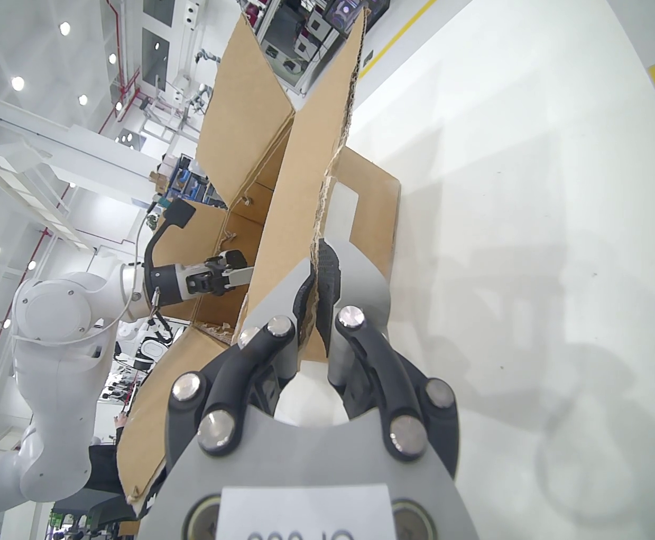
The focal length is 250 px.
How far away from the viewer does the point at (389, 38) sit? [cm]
Looks like 182.1 cm.

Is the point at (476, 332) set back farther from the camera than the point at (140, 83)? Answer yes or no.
no

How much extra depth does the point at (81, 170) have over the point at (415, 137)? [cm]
466.5 cm, approximately.

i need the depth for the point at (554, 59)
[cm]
19.7 cm.

